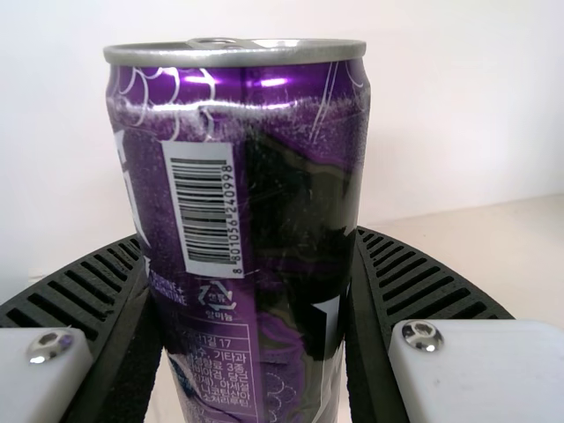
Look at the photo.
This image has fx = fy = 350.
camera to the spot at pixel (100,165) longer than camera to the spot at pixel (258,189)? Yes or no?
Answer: Yes
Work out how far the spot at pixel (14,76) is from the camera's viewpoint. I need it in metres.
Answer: 0.16 m
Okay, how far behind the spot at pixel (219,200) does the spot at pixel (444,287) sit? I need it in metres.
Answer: 0.02 m
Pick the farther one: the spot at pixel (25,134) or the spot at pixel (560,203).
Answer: The spot at pixel (560,203)
